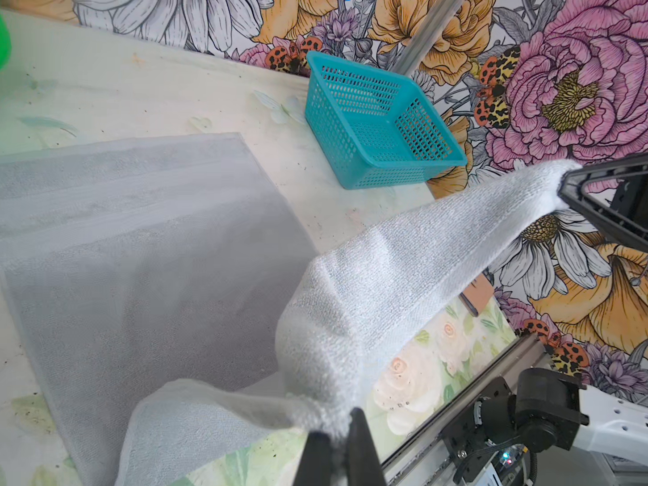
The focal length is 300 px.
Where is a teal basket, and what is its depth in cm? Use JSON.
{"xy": [386, 140], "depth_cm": 76.3}
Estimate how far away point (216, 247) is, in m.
0.403
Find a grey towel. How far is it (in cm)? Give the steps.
Pixel: (148, 244)
Opposite edges: (103, 143), (233, 449)
Size in the image = √((233 - 103)² + (449 - 143)²) = 332 px
Actual size ≈ 38.5 cm
Distance = focal length · actual size / size in the image = 300 · 38.5 / 332 = 34.8 cm
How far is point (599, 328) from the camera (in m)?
0.620
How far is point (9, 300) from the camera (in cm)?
27.7
